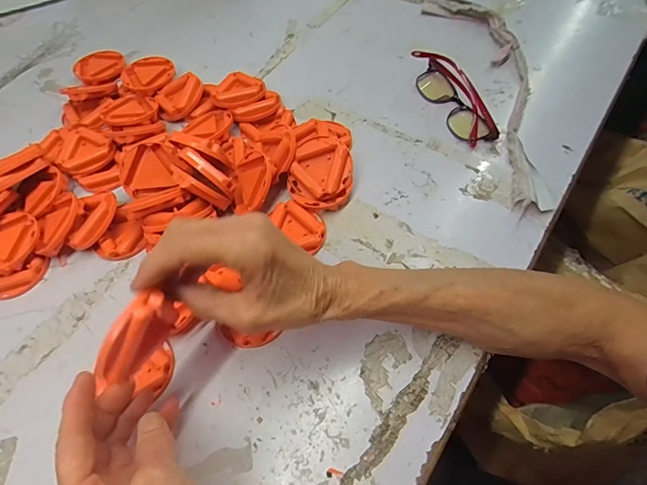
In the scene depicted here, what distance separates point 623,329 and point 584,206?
82.9 cm

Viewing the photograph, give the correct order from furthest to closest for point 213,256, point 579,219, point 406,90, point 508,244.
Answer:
point 579,219 → point 406,90 → point 508,244 → point 213,256

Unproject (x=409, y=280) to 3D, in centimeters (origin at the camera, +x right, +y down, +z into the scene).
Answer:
(6.1, 2.7, 28.4)

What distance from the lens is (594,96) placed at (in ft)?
1.745

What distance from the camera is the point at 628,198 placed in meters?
0.884

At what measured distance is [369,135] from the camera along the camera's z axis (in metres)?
0.449

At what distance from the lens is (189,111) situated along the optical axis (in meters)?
0.472

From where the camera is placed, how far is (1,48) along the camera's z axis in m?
0.601

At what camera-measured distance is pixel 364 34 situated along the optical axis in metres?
0.556

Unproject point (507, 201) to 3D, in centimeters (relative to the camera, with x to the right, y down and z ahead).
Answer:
(17.7, -3.9, 38.6)

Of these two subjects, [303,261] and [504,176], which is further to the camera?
[504,176]

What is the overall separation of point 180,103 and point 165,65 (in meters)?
0.087

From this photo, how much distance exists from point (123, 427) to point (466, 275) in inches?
10.33

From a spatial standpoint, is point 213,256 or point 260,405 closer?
point 213,256

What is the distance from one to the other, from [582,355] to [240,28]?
0.578 meters

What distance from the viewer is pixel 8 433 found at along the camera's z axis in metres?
0.315

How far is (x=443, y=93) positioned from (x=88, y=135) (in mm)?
408

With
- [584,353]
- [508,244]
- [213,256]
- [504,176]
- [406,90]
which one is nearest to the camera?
[213,256]

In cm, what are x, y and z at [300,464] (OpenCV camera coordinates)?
(-1.6, 15.8, 28.7)

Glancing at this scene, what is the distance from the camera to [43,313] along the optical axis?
1.207 ft

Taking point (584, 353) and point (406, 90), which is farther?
point (406, 90)

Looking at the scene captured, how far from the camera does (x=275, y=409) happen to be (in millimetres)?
307

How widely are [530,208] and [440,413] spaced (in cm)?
20.7
